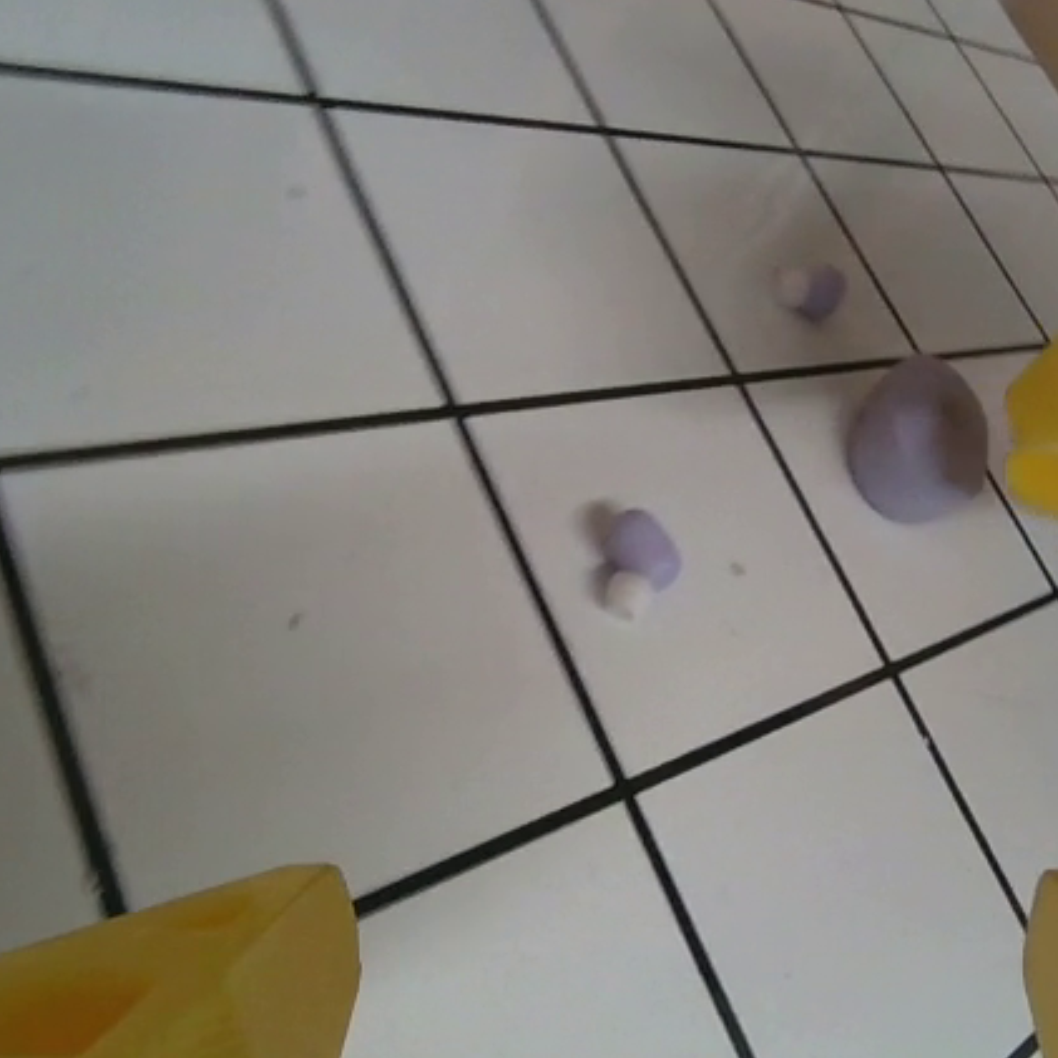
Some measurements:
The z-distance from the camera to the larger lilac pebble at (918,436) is 0.307 metres.
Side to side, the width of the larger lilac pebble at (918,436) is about 0.044 metres.
